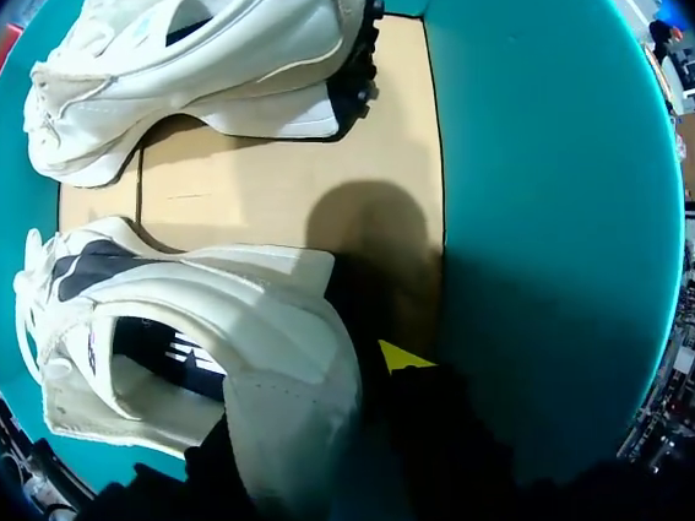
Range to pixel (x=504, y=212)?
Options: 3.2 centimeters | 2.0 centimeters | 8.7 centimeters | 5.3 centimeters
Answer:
8.7 centimeters
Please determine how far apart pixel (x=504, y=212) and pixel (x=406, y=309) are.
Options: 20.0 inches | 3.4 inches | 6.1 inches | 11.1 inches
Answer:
3.4 inches
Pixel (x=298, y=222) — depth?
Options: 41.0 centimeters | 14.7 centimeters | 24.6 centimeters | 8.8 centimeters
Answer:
14.7 centimeters
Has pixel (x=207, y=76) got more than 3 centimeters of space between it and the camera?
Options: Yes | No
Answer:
Yes
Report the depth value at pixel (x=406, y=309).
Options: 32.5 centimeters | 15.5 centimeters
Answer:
15.5 centimeters
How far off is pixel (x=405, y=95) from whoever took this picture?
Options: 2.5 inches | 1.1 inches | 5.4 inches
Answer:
5.4 inches
